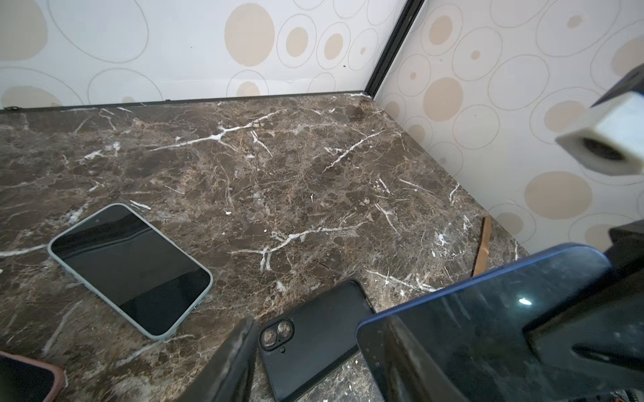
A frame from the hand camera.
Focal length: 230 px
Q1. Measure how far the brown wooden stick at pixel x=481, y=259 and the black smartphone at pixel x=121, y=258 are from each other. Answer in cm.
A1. 55.9 cm

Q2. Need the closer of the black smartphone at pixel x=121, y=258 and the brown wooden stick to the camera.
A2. The black smartphone

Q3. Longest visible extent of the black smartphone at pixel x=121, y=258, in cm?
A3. 15.3 cm

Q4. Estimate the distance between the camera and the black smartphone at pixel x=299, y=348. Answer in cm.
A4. 25.1 cm

